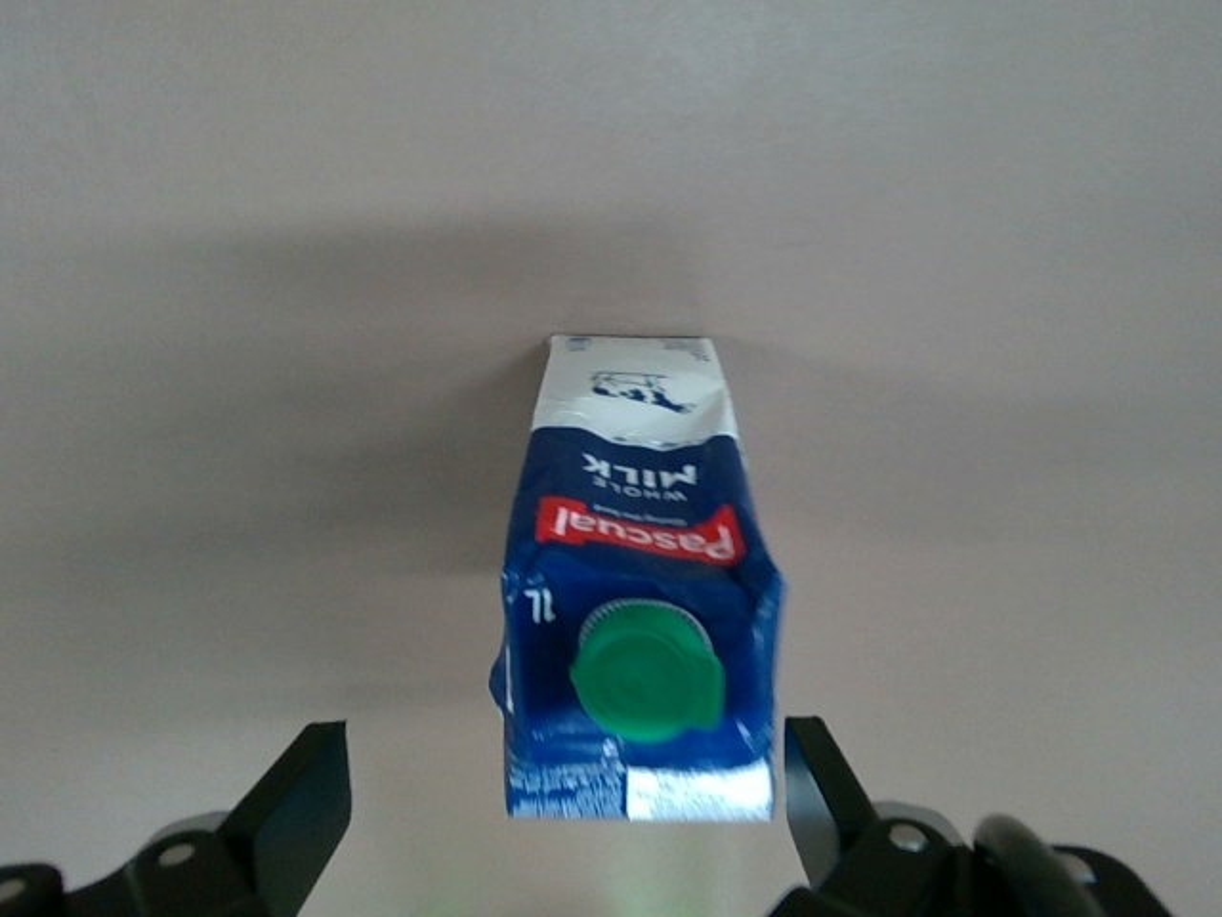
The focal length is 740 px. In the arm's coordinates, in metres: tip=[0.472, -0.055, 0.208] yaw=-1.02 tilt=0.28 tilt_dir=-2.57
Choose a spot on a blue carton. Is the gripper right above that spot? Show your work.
Blue carton: at (640, 621)
Spot straight below the gripper: (569, 688)
Gap right in the image ~ 0.017 m
Gap up in the image ~ 0.016 m
Image right, in the arm's axes = (cos(yaw), sin(yaw)) = (cos(-1.02), sin(-1.02)) = (0.523, -0.852)
Image up, in the arm's axes = (-sin(yaw), cos(yaw)) = (0.852, 0.523)
Move = gap right * image right + gap up * image up = 0.017 * (0.523, -0.852) + 0.016 * (0.852, 0.523) = (0.023, -0.006) m
New position = tip + move = (0.472, -0.055) + (0.023, -0.006) = (0.495, -0.061) m
Distance to move = sqrt(0.023**2 + (-0.006)**2) = 0.024 m
Lined up (within 0.02 m)? 0.024 >= 0.02, so no
